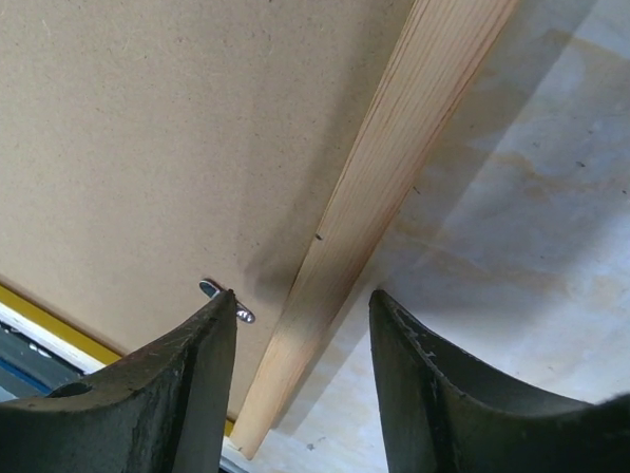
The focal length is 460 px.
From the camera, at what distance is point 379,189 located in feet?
0.351

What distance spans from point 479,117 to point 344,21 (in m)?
0.036

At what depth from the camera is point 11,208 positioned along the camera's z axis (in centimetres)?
19.5

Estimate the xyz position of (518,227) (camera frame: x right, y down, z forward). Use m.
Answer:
(0.051, -0.002, 0.114)

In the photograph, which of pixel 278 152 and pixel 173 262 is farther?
pixel 173 262

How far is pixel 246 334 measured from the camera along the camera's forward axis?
18.8cm

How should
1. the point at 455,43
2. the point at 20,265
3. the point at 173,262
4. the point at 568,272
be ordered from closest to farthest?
the point at 455,43
the point at 568,272
the point at 173,262
the point at 20,265

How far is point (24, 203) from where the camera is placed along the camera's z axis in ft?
0.619

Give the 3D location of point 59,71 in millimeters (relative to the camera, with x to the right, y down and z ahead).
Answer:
(-77, -50, 137)

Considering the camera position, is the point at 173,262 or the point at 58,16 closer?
the point at 58,16

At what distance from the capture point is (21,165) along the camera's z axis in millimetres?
173

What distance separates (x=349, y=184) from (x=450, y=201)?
1.09 inches

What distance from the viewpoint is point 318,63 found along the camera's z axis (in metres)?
0.107

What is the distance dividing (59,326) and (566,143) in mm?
249

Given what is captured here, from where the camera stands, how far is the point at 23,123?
0.518 ft

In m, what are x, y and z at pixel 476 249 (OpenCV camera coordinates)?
(0.044, 0.004, 0.123)

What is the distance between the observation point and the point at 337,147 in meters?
0.119

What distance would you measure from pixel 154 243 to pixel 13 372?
0.278 m

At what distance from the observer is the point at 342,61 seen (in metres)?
0.104

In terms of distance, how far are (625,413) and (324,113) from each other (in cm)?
9.4

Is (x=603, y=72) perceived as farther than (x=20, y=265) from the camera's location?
No

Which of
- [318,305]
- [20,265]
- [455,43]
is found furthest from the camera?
[20,265]

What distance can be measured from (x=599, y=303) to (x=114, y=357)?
22.7cm
